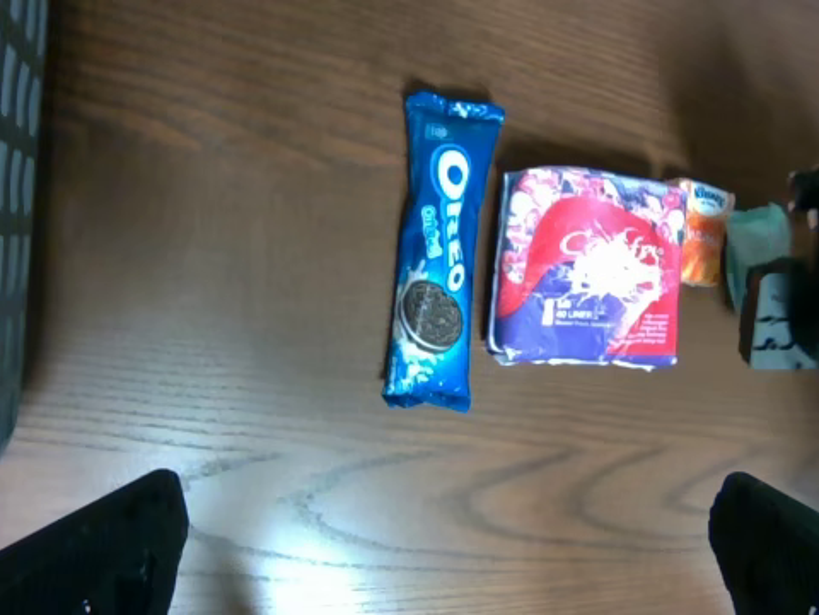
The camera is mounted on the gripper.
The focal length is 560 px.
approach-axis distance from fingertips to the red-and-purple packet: 10.0 inches
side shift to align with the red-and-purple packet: 3.5 inches right
